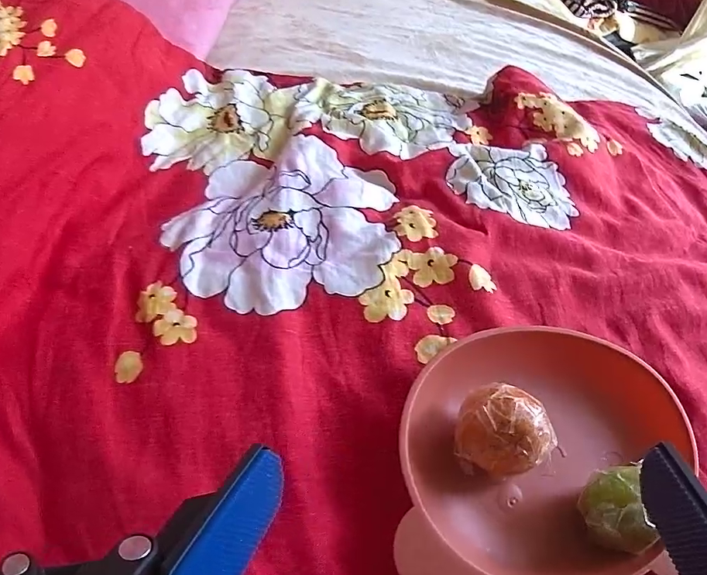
Prompt: Is distance camera to the point at column 569, row 232 smaller than 60 cm?
Response: yes

Prompt: Which of these is closer to the viewer: the point at column 197, row 173 or the point at column 505, row 115? Answer in a sentence.
Response: Between the point at column 197, row 173 and the point at column 505, row 115, the one more in the foreground is the point at column 197, row 173.

Prompt: If I drew a straight line from the point at column 602, row 41 to the point at column 505, row 115, how long would it be, in cm? Answer in a sentence.
Response: The direct distance between the point at column 602, row 41 and the point at column 505, row 115 works out to 54.9 cm.

Prompt: Which one is farther, camera-wise: the point at column 65, row 462 or the point at column 277, row 97? Answer in a sentence.
Response: Between the point at column 277, row 97 and the point at column 65, row 462, the one that lies farther from the camera is the point at column 277, row 97.

Prompt: Has the point at column 605, row 338 got more than 10 cm of space between it and the camera?
Response: yes

Prompt: What's the range from the camera to the point at column 602, row 41, in cm? Answer in a sentence.
Response: Along the camera's viewing axis, the point at column 602, row 41 is 74.0 cm out.

